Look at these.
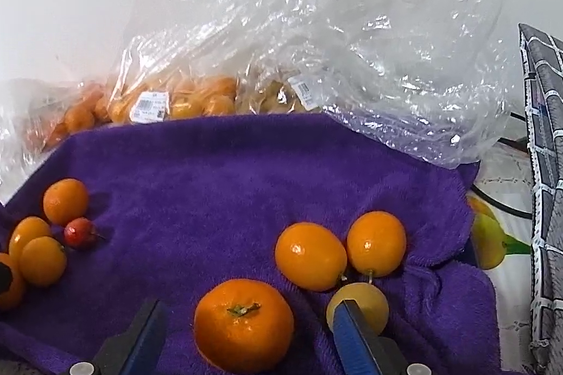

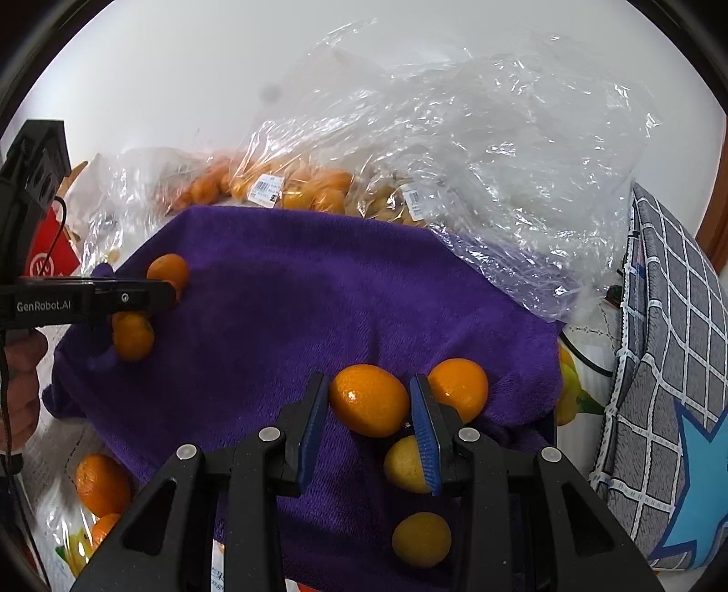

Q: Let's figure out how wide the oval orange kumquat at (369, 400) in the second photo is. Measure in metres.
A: The oval orange kumquat at (369, 400) in the second photo: about 0.035 m.
